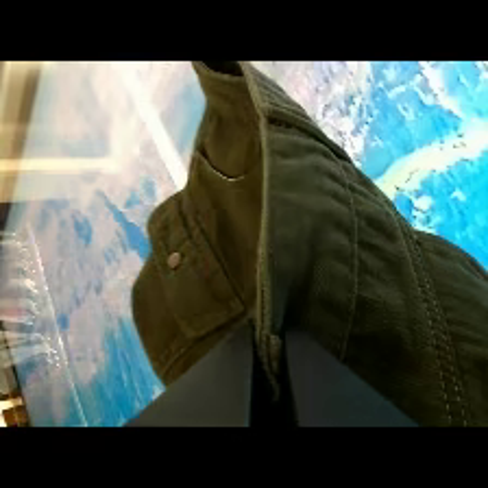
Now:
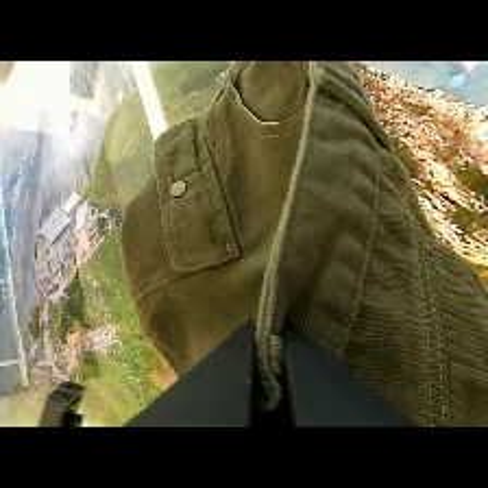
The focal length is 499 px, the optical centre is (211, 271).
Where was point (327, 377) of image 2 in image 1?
on the gripper
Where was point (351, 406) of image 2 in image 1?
on the gripper
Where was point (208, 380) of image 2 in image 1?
on the gripper
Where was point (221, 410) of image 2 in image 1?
on the gripper
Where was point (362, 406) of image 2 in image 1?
on the gripper
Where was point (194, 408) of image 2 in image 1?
on the gripper
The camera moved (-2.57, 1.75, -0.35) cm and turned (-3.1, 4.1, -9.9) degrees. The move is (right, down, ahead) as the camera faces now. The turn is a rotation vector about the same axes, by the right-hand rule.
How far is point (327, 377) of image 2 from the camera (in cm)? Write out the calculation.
Same point in image 1: it moves with the camera, so can't triangulate
Depth ≈ 12.0 cm
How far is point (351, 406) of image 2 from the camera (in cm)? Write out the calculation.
Same point in image 1: it moves with the camera, so can't triangulate
Depth ≈ 10.6 cm
